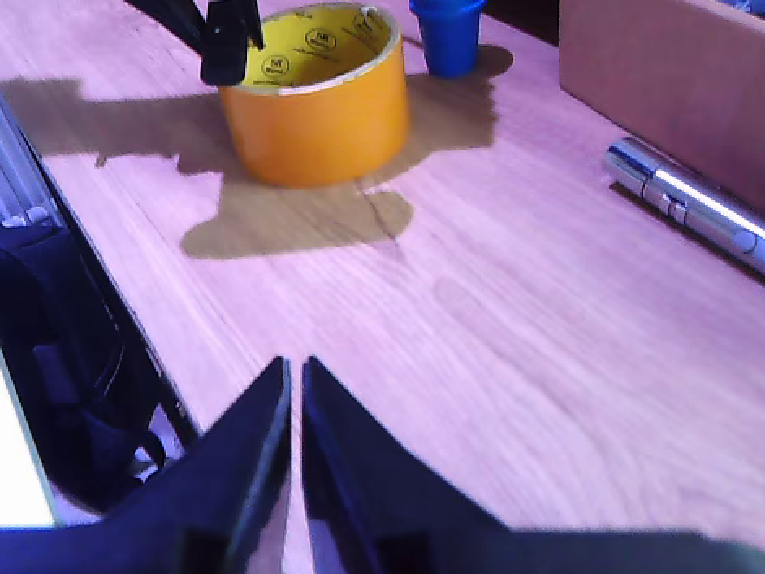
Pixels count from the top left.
Give a pixel on the tape roll, and its distance along the optical axis in cm. (314,93), 29.8 cm
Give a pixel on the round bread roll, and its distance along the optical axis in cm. Not in the image
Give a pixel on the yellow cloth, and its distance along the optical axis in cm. Not in the image
